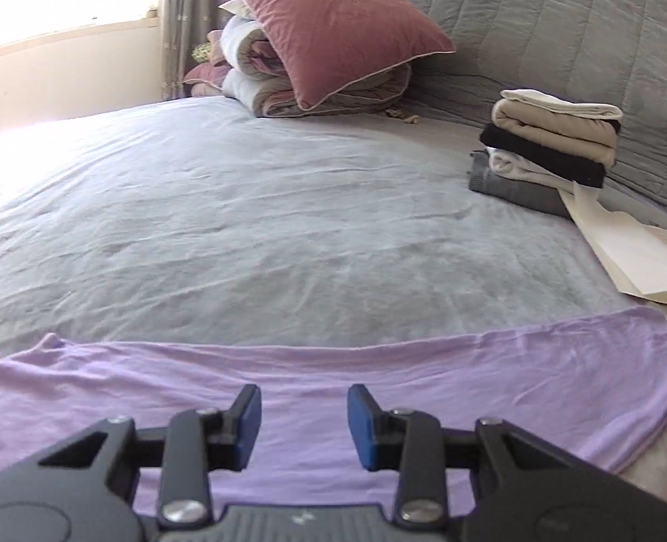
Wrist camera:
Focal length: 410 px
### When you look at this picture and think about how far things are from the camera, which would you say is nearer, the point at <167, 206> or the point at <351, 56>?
The point at <167, 206>

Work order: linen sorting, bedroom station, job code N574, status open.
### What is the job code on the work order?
N574

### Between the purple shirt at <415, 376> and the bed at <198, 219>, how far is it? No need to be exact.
About 29 centimeters

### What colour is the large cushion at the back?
Dusty pink

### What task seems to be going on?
Folding laundry

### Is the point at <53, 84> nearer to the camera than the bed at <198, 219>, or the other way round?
The bed at <198, 219>

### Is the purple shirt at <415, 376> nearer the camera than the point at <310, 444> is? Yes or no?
No

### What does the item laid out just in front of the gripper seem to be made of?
Soft fabric

